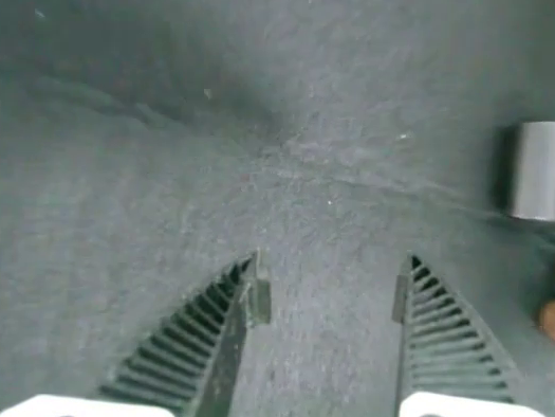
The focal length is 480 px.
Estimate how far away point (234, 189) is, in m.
0.168
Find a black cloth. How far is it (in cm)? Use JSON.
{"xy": [127, 112], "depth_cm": 16.4}
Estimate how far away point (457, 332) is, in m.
0.101
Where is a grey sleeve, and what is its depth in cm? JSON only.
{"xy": [540, 170], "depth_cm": 16.0}
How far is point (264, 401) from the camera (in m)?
0.179
